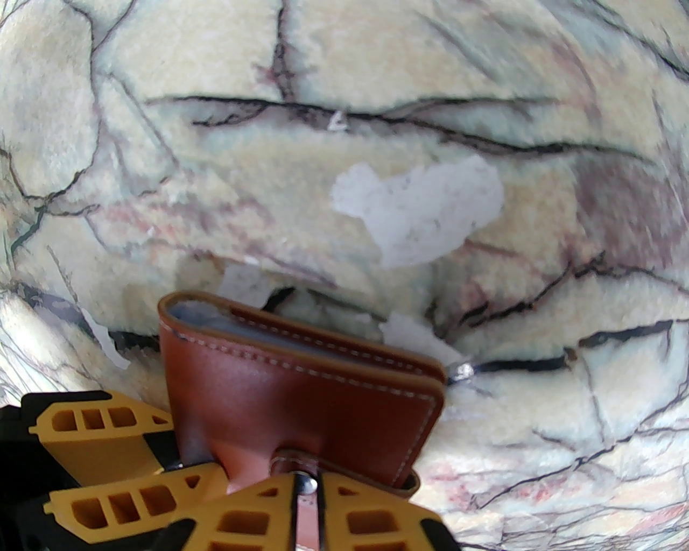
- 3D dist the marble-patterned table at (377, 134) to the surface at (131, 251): 3 inches.
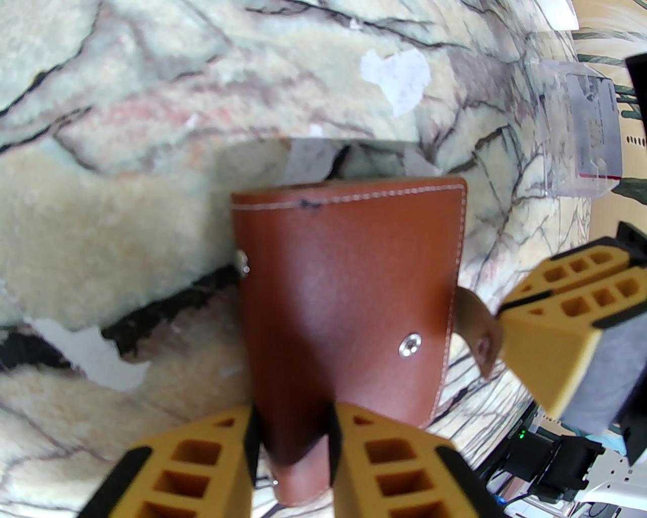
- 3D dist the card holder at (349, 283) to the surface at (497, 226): 5 inches.
